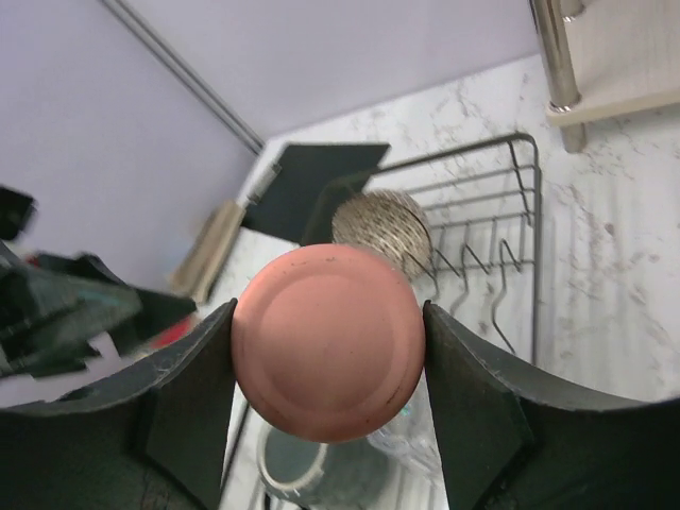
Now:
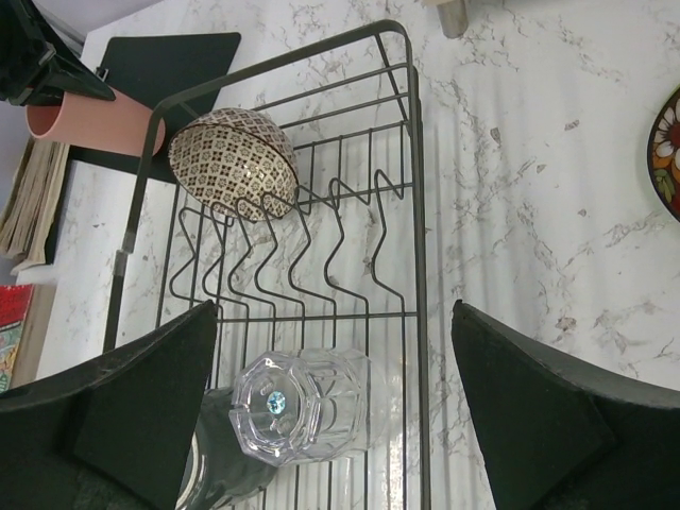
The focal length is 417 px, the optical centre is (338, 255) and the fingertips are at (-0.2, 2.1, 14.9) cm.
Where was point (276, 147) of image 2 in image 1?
[419, 218]
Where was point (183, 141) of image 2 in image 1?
[343, 210]
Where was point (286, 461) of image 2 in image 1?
[403, 455]
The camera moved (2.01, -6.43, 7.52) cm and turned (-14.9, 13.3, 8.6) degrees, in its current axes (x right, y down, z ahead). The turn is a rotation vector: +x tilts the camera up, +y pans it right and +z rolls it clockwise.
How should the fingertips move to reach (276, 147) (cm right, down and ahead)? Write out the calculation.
Match in image 1: (419, 218)
Lens distortion: small
Corrected for the turn = (419, 218) rotated by (14.9, -13.3, -8.6) degrees = (308, 100)
Parallax in y = 100 − 147 = -47 px
Pixels from centre = 100 − 255 = -155 px
Depth = (focal length × move down − pixels from centre × move ahead) ÷ parallax = (417 × (-6.43) − (-155) × 7.52) ÷ (-47) = (-2681.31 − (-1165.6)) ÷ (-47) = -1515.71 ÷ (-47) = 32.2 cm
Right of the camera = (x − centre x) × depth ÷ focal length = (276 − 338) × 32.2 ÷ 417 = -4.8 cm
Down from the camera = (y − centre y) × depth ÷ focal length = (147 − 255) × 32.2 ÷ 417 = -8.3 cm
Offset = (right, down, depth) − fingertips = (-4.8, -8.3, 32.2) − (-0.2, 2.1, 14.9) = (-4.6, -10.4, 17.3) cm
Is that point where the fingertips would close? no
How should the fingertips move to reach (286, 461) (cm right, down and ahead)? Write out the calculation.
Match in image 1: (403, 455)
Lens distortion: small
Corrected for the turn = (403, 455) rotated by (14.9, -13.3, -8.6) degrees = (323, 328)
Parallax in y = 328 − 461 = -133 px
Pixels from centre = 328 − 255 = 73 px
Depth = (focal length × move down − pixels from centre × move ahead) ÷ parallax = (417 × (-6.43) − 73 × 7.52) ÷ (-133) = (-2681.31 − 548.96) ÷ (-133) = -3230.27 ÷ (-133) = 24.3 cm
Right of the camera = (x − centre x) × depth ÷ focal length = (286 − 338) × 24.3 ÷ 417 = -3.0 cm
Down from the camera = (y − centre y) × depth ÷ focal length = (461 − 255) × 24.3 ÷ 417 = 12.0 cm
Offset = (right, down, depth) − fingertips = (-3.0, 12.0, 24.3) − (-0.2, 2.1, 14.9) = (-2.8, 9.9, 9.4) cm
Is that point where the fingertips would close? no
